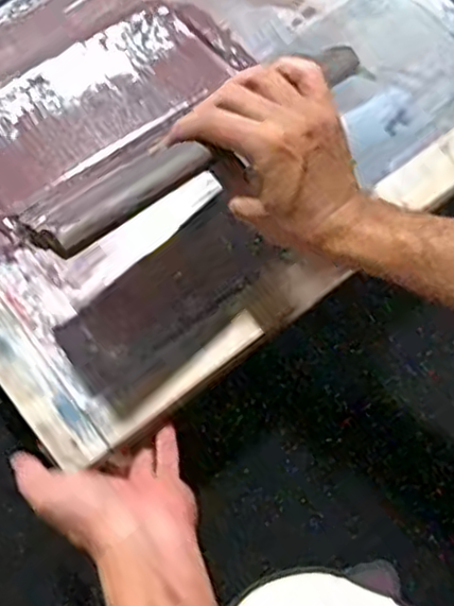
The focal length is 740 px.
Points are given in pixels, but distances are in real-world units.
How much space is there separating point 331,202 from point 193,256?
16.9cm

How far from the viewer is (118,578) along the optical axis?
0.41 m

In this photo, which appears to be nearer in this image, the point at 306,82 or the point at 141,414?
the point at 306,82

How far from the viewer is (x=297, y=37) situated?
0.69 metres

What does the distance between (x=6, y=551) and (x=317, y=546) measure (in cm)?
25.6

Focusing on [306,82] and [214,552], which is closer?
[306,82]

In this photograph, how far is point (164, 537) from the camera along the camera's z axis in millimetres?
434

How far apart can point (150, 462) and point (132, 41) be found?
0.40m

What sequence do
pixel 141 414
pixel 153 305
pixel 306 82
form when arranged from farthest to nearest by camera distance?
pixel 153 305 > pixel 141 414 > pixel 306 82

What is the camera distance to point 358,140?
2.147 ft

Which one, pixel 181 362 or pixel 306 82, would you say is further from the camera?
pixel 181 362

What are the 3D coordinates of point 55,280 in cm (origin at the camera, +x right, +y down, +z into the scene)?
(-14.3, -1.9, 61.8)

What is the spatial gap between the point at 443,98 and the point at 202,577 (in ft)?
1.54

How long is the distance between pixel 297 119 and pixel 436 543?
1.249ft

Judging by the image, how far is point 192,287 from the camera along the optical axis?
0.59 meters

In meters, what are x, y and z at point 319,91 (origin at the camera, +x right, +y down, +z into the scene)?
(0.061, -0.140, 0.490)

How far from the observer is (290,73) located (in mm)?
491

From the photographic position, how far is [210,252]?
60.3 cm

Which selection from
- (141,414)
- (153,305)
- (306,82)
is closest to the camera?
(306,82)

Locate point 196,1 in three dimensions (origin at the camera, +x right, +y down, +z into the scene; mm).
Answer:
(-29, -291, 712)

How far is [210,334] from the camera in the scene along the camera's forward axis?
0.56 metres

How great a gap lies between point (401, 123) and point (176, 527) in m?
0.41

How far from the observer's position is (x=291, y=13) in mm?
706
